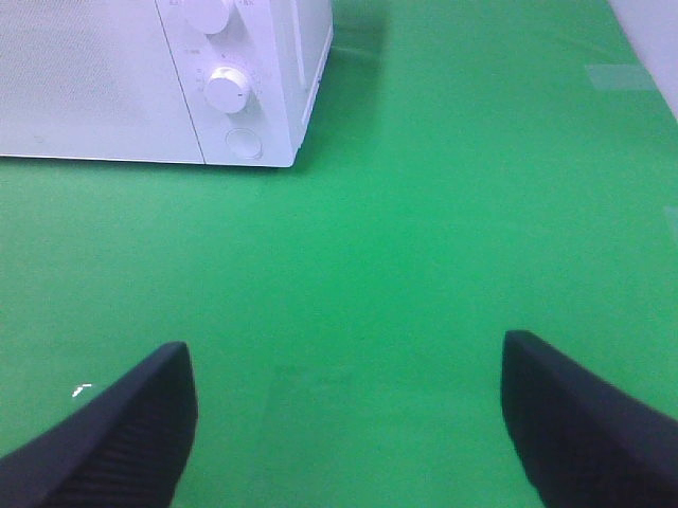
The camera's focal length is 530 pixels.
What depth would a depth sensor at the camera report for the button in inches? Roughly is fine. ~20 inches
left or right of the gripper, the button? Left
